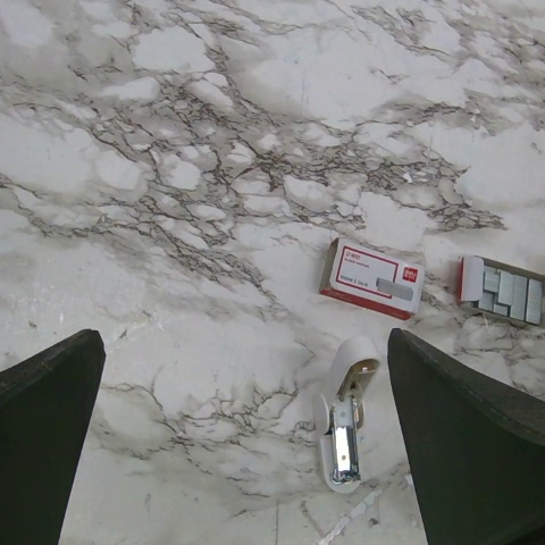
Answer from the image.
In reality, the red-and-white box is 4.1cm wide.
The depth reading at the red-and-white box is 34.1cm.
